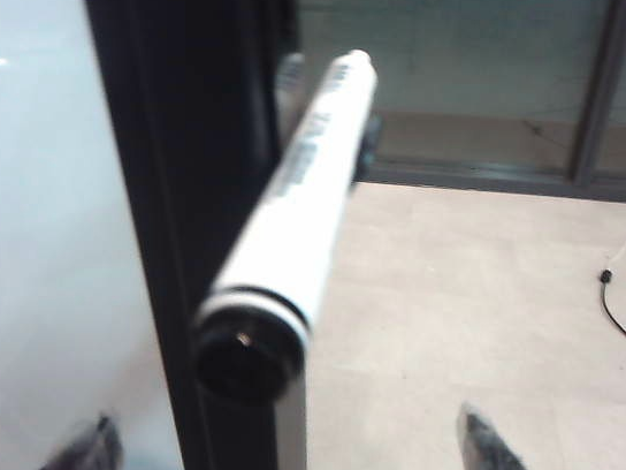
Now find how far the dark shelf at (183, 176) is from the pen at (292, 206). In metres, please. 0.030 m
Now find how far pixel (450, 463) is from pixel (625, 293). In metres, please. 0.765 m
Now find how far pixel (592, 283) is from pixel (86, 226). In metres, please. 1.527 m
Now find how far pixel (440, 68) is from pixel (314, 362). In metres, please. 0.957 m
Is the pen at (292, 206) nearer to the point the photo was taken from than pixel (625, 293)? Yes
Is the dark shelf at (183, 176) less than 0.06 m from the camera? No
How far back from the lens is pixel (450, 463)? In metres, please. 0.973 m
